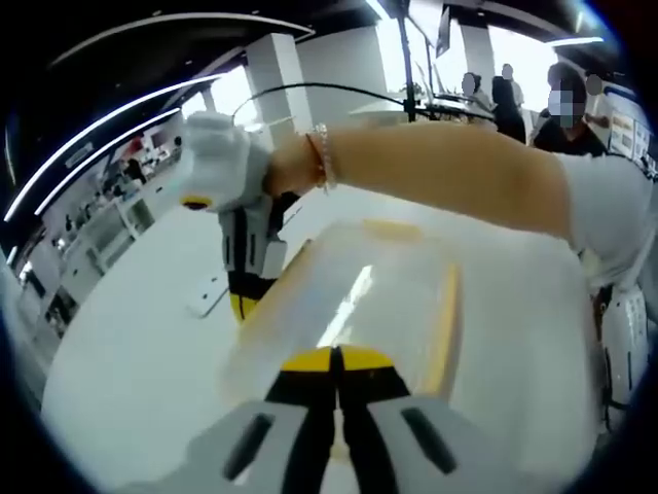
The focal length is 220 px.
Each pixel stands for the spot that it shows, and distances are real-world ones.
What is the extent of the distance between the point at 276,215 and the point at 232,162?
57mm

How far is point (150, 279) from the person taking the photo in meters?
0.355

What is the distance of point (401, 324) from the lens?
214mm

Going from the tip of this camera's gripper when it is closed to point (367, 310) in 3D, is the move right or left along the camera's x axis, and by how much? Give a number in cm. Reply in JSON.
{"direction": "right", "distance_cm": 4.2}

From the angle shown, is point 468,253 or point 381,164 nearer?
point 381,164

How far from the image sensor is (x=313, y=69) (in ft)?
12.220

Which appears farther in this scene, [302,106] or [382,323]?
[302,106]

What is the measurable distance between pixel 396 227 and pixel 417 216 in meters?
0.053

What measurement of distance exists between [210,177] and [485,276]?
0.316 metres

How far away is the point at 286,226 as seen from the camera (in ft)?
1.311

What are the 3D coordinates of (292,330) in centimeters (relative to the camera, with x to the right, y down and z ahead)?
(-4.6, 9.4, 23.0)

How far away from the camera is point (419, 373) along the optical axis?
0.168 meters

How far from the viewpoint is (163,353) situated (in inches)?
8.43

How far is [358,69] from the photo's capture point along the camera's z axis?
349.3 centimetres

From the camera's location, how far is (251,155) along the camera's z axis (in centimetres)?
14.6

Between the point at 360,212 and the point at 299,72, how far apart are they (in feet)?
16.595

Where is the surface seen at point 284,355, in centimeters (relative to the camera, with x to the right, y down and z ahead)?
(-5.2, 11.5, 20.7)

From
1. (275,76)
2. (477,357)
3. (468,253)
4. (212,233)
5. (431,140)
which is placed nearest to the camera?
(431,140)

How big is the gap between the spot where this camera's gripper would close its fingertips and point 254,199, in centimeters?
11.6

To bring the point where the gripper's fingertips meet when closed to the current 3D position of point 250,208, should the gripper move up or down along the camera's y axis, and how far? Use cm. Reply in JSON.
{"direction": "up", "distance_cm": 8.3}

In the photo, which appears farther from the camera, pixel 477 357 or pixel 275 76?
pixel 275 76

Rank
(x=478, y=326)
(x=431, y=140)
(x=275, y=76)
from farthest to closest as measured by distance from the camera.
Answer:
(x=275, y=76)
(x=478, y=326)
(x=431, y=140)

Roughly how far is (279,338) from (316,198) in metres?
0.324

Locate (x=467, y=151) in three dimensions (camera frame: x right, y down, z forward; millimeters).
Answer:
(100, -71, 128)

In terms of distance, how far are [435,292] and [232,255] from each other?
0.226 meters

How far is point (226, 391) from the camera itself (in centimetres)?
17.6

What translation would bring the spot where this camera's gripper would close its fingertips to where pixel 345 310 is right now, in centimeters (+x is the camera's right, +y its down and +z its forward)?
(1.8, 2.1, 11.7)
